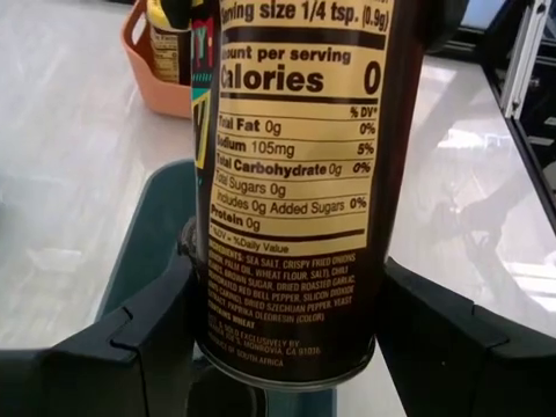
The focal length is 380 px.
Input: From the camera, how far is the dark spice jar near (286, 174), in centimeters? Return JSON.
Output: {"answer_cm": 7.2}
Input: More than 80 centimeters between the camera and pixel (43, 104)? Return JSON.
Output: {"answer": false}
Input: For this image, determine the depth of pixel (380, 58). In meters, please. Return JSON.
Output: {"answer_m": 0.071}
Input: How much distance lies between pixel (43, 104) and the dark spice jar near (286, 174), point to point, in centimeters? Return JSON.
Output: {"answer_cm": 40.2}
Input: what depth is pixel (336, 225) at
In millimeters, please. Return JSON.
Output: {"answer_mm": 76}
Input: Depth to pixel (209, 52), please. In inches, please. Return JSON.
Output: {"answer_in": 2.9}
